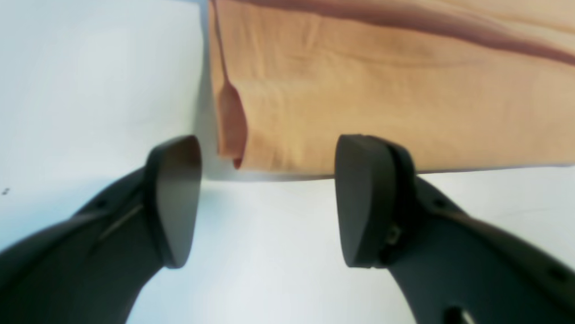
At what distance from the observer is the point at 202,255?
0.136m

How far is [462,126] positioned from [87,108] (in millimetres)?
209

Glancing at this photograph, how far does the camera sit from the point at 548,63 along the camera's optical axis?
0.773ft

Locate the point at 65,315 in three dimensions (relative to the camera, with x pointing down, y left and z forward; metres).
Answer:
(0.031, 0.044, 0.058)

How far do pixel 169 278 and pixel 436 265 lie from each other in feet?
0.350

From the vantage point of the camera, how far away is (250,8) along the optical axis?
0.572 feet

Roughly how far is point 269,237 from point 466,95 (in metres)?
0.158

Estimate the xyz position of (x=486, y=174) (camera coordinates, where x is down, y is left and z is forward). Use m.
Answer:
(0.008, -0.123, 0.196)

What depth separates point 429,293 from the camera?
0.075 meters

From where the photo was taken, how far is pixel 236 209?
0.478ft

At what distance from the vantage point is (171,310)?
0.127 meters

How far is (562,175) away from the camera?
0.214m

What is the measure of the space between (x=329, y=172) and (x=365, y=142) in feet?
0.229

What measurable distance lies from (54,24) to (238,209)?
0.124 meters

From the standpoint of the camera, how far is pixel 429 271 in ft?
0.247

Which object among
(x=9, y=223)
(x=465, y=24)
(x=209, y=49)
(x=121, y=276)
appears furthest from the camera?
(x=465, y=24)

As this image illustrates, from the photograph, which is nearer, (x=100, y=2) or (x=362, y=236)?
(x=362, y=236)

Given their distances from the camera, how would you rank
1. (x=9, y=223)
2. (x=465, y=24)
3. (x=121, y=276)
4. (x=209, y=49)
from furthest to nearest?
(x=465, y=24), (x=209, y=49), (x=9, y=223), (x=121, y=276)

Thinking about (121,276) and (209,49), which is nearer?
(121,276)

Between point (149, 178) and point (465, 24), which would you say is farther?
point (465, 24)

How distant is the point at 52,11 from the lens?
145 millimetres

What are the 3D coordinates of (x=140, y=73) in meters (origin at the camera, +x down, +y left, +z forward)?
(-0.043, 0.071, 0.149)

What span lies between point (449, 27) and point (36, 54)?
237mm
